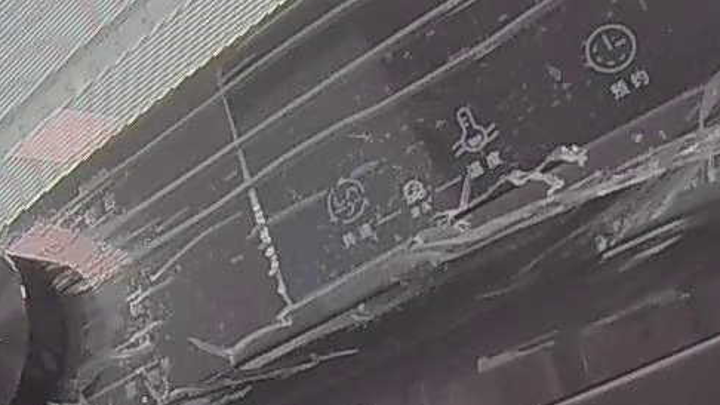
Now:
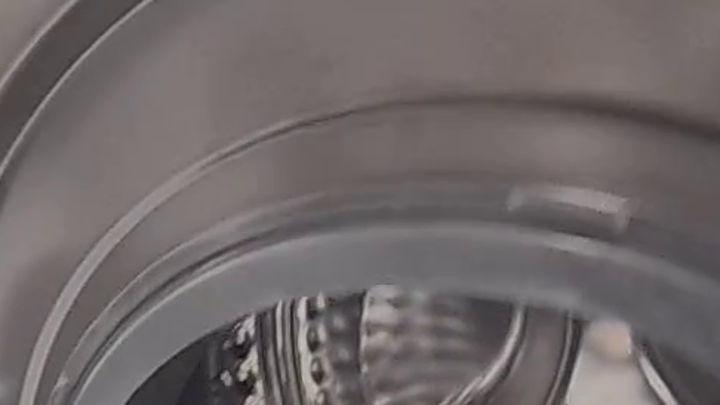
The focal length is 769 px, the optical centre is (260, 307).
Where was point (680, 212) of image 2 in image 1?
out of view
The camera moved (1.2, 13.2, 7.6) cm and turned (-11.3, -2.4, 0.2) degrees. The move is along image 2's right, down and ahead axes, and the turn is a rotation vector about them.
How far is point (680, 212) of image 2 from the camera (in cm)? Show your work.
Match in image 1: out of view, so can't triangulate
Depth ≈ 12.7 cm
